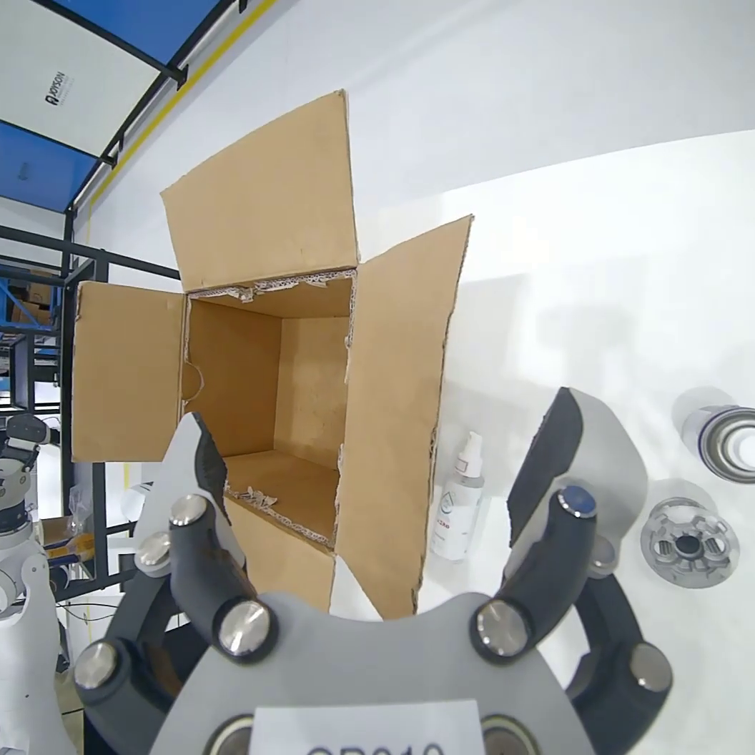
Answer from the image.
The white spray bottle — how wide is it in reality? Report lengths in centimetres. 3.8
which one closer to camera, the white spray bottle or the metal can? metal can
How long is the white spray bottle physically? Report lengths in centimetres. 13.3
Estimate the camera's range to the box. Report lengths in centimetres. 32.0
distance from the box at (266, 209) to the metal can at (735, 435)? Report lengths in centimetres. 38.4
